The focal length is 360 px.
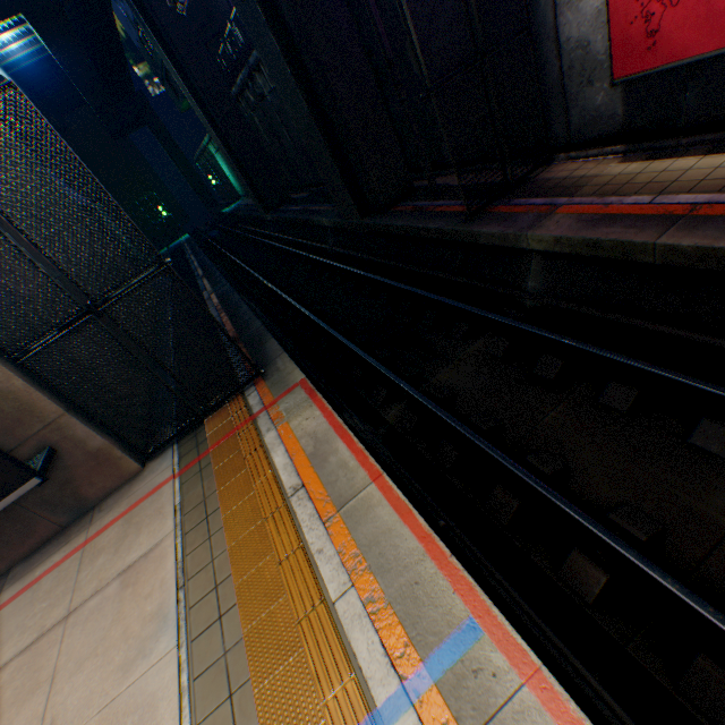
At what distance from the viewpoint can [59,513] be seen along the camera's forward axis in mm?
5887

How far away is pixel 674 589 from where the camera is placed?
287 centimetres

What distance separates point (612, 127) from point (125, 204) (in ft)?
173

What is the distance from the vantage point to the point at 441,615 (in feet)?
8.87

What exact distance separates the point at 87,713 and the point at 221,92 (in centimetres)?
2418

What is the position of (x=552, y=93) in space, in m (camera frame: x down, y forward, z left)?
(-5.36, 7.23, -3.78)

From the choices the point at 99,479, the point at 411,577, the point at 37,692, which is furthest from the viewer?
the point at 99,479

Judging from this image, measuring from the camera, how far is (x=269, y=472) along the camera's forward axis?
4727 mm

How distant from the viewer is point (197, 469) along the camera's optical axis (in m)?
5.55

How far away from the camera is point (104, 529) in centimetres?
545

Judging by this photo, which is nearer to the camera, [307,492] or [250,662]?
[250,662]

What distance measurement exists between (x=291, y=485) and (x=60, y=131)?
53212 mm

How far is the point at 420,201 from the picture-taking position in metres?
10.3

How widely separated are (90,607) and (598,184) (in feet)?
32.2

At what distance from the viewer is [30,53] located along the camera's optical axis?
1007 inches

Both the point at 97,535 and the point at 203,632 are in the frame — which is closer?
the point at 203,632

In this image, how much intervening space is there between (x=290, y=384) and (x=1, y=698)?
482cm

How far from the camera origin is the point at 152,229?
152 feet

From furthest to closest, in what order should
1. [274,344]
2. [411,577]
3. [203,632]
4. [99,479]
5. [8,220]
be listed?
[274,344] → [99,479] → [8,220] → [203,632] → [411,577]

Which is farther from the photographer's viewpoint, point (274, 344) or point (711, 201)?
point (274, 344)

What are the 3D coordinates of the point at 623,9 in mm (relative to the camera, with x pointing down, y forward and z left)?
(-4955, 5090, -3666)

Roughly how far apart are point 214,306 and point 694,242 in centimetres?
1189

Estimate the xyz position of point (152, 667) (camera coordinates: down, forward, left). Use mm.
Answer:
(2882, 3422, 1984)
